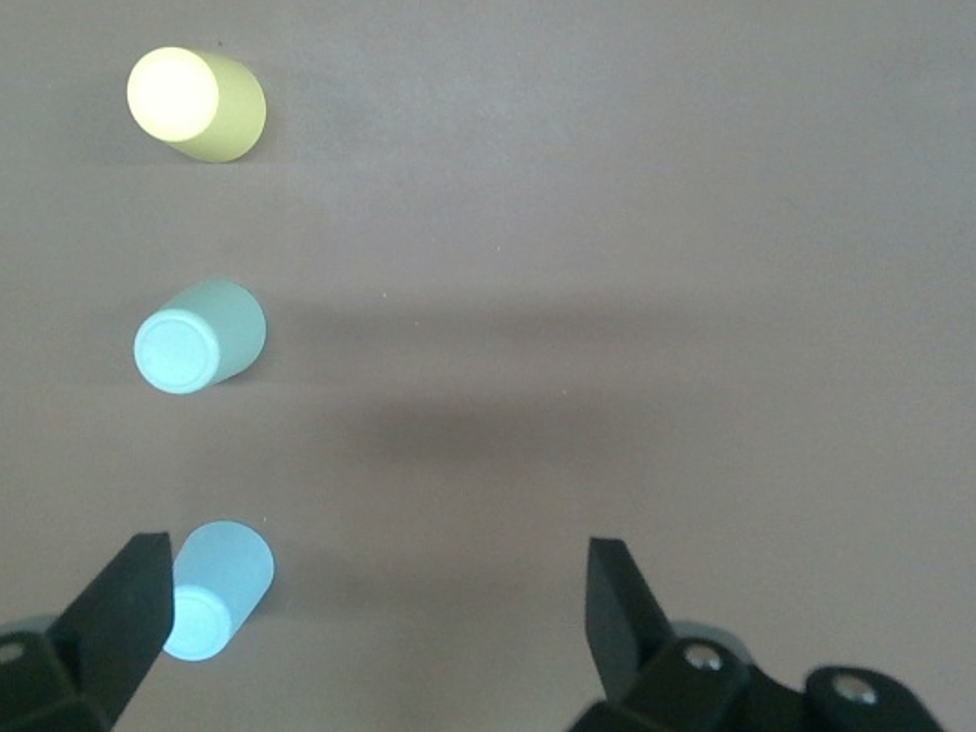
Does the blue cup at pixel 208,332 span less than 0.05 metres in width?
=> nope
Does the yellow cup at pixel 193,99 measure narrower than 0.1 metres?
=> yep
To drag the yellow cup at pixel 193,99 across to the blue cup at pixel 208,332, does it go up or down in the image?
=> down
